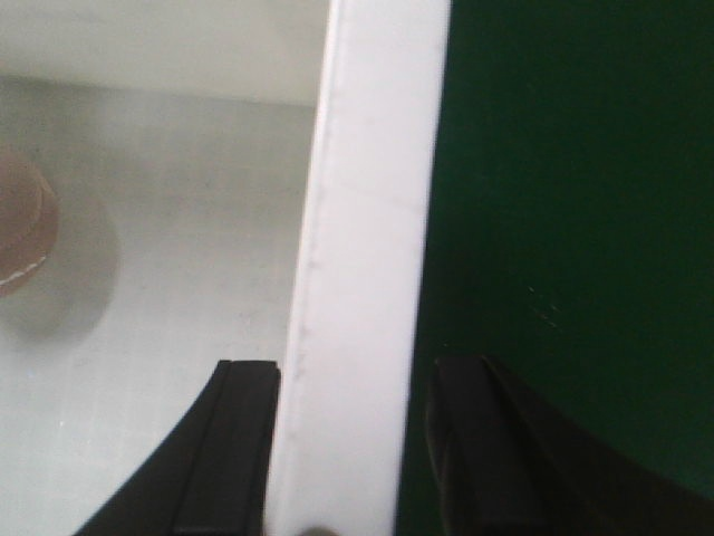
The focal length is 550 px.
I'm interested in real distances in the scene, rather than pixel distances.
The vector from the point at (x=690, y=343) to the point at (x=247, y=511) has a length of 0.378 meters.
The vector from the point at (x=256, y=233) to the point at (x=629, y=175) has a length of 0.271 meters.
The vector from the point at (x=552, y=213) to the point at (x=140, y=373) has a length of 0.287 meters.
For the point at (x=347, y=505) versus the point at (x=690, y=343), closer to the camera is the point at (x=347, y=505).
The z-distance from the camera to the point at (x=256, y=233) is 0.301 meters.
Measured from the camera, the point at (x=140, y=373) is 0.291 meters away.
From the lens, the point at (x=629, y=175) is about 0.398 meters away.
